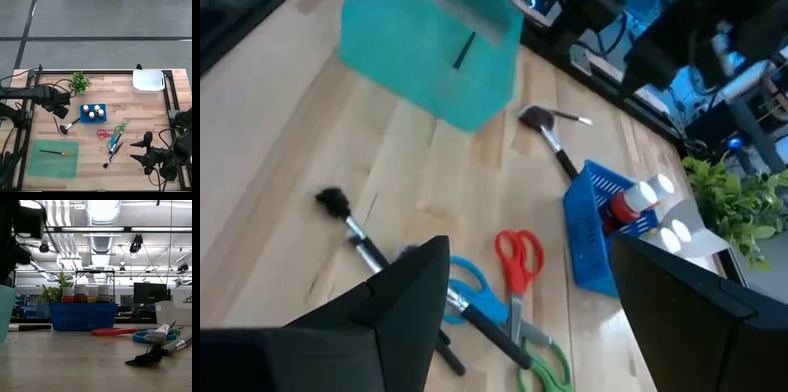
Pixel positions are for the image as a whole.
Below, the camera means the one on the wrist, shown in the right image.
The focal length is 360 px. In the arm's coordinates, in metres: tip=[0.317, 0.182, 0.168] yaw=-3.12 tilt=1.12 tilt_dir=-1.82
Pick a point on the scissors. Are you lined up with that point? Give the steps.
Scissors: at (518, 257)
Spot straight below the gripper: (384, 379)
Offset right in the picture ≈ 0.103 m
Offset up in the picture ≈ 0.119 m
Picture right, in the arm's axes = (cos(yaw), sin(yaw)) = (cos(-3.12), sin(-3.12)) = (-1.000, -0.022)
Picture up, in the arm's axes = (-sin(yaw), cos(yaw)) = (0.022, -1.000)
Move = offset right × picture right + offset up × picture up = 0.103 × (-1.000, -0.022) + 0.119 × (0.022, -1.000) = (-0.100, -0.121) m
Target = tip + move = (0.317, 0.182) + (-0.100, -0.121) = (0.217, 0.061) m
Distance to move = √((-0.100)² + (-0.121)²) = 0.157 m
Lined up (within 0.02 m)? 0.157 ≥ 0.02, so no
